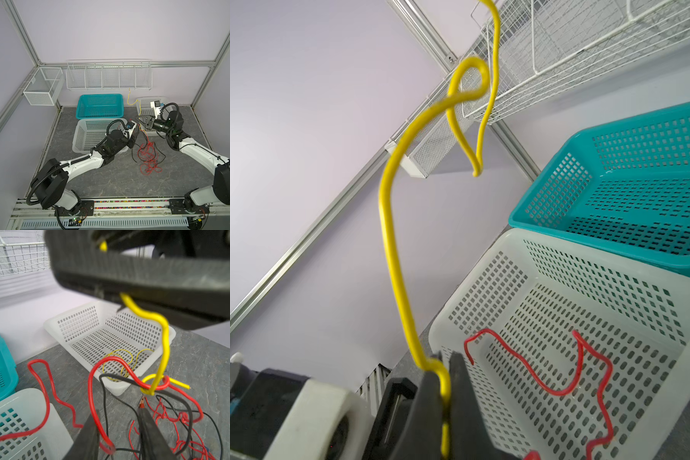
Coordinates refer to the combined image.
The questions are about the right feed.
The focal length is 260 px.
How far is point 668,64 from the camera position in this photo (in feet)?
1.257

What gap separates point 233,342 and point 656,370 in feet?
2.742

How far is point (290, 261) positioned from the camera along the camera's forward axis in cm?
60.6

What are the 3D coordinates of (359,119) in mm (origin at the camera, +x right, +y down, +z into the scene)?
(-259, -265, 635)

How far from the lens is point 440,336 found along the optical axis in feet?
1.601

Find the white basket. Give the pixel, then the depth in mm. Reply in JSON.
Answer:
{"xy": [470, 287], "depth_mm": 517}

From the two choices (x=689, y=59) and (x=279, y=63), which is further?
(x=279, y=63)

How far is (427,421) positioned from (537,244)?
422 millimetres

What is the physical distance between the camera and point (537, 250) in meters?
0.473

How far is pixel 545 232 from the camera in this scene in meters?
0.441

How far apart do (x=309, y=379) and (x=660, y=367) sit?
369 millimetres

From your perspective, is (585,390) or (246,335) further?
(246,335)

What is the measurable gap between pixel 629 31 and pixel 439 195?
0.564m

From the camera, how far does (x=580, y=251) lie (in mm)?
368

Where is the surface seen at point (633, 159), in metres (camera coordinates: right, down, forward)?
(0.336, -0.129, 0.523)

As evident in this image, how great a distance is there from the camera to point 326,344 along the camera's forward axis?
2.253 ft

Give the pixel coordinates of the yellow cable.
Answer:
[390,246]

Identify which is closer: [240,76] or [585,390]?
[585,390]

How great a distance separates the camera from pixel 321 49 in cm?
58.2
